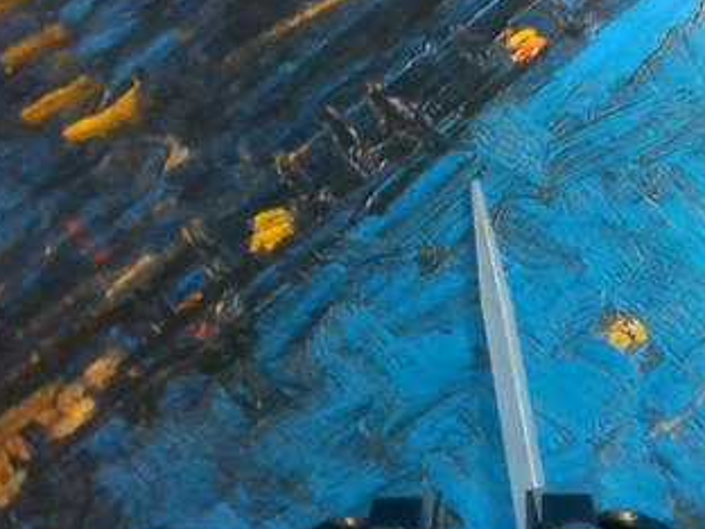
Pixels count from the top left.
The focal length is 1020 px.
The estimated distance from the surface at (520, 360) to the surface at (523, 227) is 1.7 in.
The distance separating the surface at (163, 254) and the surface at (109, 295) is roughly 0.8 in.
In camera coordinates, the surface at (468, 369) has a depth of 12.9 in.
